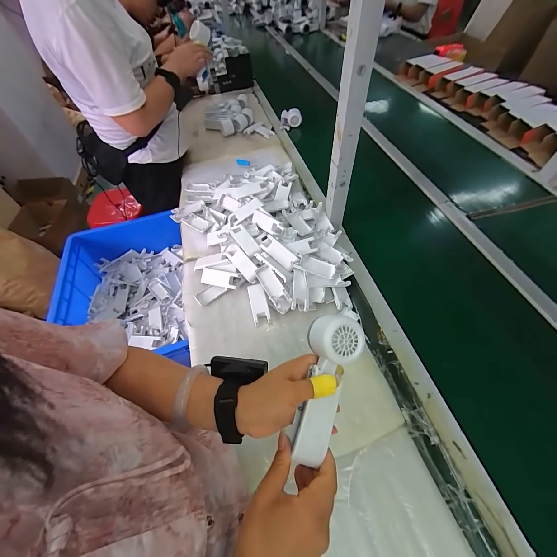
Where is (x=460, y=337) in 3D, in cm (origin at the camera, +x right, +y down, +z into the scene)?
(48.1, 15.5, 71.6)

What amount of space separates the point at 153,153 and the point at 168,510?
91.2 centimetres

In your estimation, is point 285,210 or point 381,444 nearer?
point 381,444

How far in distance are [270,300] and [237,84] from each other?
1.243m

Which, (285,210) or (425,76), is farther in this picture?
(425,76)

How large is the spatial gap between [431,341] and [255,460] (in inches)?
22.81

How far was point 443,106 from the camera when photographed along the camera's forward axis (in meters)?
1.160

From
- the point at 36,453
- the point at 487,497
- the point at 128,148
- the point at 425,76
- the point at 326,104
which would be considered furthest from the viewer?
the point at 326,104

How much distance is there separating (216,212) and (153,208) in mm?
383

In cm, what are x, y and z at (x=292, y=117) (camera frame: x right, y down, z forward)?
(5.1, -64.6, 104.4)

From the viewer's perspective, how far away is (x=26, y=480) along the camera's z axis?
0.537 feet

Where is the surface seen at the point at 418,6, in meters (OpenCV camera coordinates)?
(0.989, -1.942, 1.876)

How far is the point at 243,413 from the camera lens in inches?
10.81

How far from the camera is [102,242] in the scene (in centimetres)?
92.2

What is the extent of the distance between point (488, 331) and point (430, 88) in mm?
1219

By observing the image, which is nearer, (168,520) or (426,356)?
(168,520)

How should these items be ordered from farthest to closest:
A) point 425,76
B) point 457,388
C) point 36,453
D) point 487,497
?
point 425,76 → point 457,388 → point 487,497 → point 36,453

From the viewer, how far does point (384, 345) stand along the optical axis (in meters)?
0.551

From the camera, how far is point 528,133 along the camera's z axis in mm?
917

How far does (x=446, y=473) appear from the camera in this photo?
430 millimetres

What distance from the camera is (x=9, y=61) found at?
0.623 metres

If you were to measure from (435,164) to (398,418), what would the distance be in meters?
1.196

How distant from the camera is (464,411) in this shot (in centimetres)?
68.6
